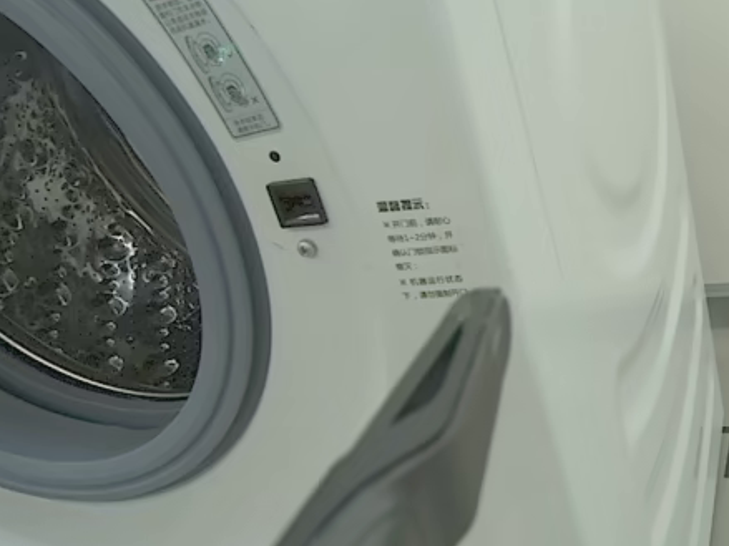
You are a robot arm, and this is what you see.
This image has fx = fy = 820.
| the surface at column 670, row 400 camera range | 57.9 centimetres |
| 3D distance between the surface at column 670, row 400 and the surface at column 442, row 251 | 32.7 centimetres |
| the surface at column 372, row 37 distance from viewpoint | 31.2 centimetres |
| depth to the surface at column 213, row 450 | 46.9 centimetres |
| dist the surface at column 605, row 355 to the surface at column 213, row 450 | 21.1 centimetres |
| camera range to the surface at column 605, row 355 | 43.1 centimetres |
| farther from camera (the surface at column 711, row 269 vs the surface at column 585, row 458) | the surface at column 711, row 269 |
